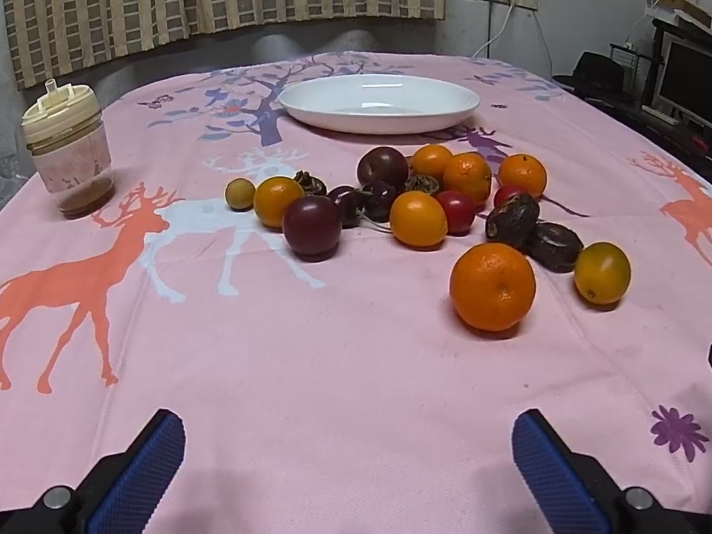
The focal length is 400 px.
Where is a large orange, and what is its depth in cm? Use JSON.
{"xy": [494, 278], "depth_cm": 18.2}
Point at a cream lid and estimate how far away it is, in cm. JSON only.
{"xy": [65, 108], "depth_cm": 25.5}
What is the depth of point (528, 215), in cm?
23.2
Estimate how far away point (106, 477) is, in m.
0.072
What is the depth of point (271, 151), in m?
0.389
